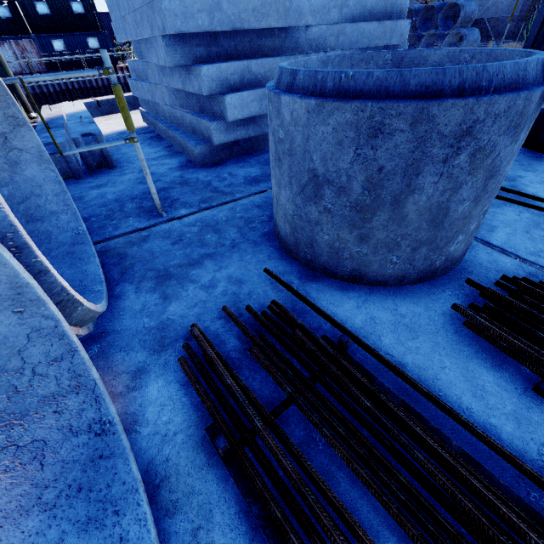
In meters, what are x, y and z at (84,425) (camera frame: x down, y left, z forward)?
(0.58, 0.71, 1.03)

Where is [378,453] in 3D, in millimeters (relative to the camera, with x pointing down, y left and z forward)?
(739, -434, 1107)

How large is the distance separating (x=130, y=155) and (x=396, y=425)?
5.25m

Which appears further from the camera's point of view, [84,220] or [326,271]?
[84,220]

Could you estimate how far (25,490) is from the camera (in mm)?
943

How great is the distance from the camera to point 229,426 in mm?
1231

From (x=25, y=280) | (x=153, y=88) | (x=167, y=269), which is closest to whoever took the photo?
(x=25, y=280)

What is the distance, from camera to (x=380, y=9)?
13.8 ft

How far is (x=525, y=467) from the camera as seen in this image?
1104 millimetres

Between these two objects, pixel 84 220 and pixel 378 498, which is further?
pixel 84 220

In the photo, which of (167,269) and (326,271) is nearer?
(326,271)

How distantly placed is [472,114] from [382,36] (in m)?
4.45

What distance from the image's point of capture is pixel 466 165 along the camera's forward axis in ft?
4.65

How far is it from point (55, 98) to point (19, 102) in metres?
25.4

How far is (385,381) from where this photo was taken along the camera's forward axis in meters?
1.44

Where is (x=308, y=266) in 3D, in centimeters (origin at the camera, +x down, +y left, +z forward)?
(-4, -29, 215)

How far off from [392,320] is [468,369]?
46 cm

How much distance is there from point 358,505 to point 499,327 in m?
1.17

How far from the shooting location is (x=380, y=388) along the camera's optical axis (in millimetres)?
1335

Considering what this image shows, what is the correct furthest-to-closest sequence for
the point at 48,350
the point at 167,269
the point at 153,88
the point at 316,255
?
the point at 153,88, the point at 167,269, the point at 316,255, the point at 48,350

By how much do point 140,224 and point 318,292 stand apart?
2.02 m

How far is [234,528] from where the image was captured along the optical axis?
3.42 ft

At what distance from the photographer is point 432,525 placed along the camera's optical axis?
37.0 inches
